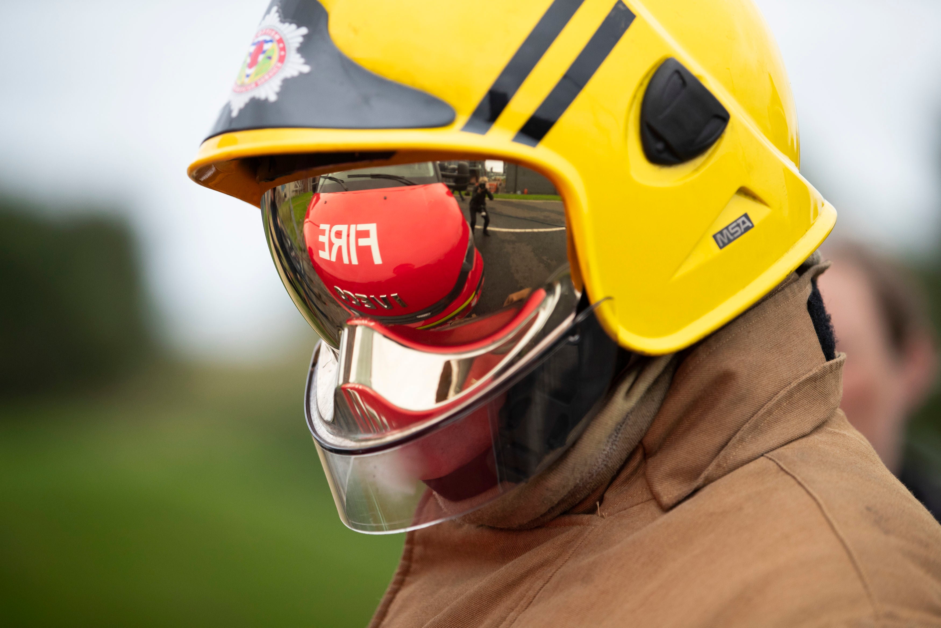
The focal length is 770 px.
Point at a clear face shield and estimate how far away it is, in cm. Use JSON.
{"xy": [437, 333], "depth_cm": 39.3}
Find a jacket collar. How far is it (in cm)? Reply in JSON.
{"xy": [742, 393], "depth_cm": 35.2}
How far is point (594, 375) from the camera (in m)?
0.37
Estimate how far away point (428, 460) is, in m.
0.38
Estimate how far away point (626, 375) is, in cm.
37.9
